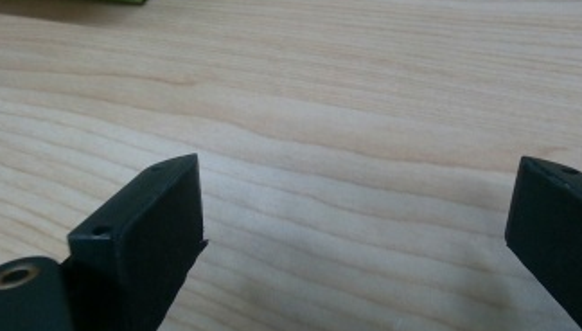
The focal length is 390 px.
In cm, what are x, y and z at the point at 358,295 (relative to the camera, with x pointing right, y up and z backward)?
(1.9, -3.6, -10.7)

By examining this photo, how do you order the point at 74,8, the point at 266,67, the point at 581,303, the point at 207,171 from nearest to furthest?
1. the point at 581,303
2. the point at 207,171
3. the point at 266,67
4. the point at 74,8

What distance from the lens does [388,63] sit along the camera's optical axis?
154mm

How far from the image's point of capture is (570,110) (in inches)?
5.10

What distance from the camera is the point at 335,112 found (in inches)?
5.65

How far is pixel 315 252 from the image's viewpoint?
4.55 inches

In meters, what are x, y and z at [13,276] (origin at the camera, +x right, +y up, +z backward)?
(-0.043, -0.017, -0.064)

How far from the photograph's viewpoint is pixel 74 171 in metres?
0.14

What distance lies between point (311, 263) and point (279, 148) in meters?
0.04

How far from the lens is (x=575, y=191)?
0.07 metres

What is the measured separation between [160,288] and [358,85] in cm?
10.4

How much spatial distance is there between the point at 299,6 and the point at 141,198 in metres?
0.14

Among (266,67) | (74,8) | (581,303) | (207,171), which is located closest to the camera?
(581,303)

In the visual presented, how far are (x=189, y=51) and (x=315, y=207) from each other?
0.318 feet

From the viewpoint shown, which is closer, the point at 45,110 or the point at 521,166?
the point at 521,166

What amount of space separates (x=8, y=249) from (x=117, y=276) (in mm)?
92

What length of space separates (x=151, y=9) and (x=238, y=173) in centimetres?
11.3

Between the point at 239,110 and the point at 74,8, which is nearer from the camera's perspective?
the point at 239,110

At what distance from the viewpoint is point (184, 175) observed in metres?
0.09

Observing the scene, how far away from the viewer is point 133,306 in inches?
2.66

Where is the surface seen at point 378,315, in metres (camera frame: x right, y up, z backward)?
(0.023, -0.040, -0.103)

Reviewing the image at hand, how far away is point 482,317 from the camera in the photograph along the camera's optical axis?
0.324 ft
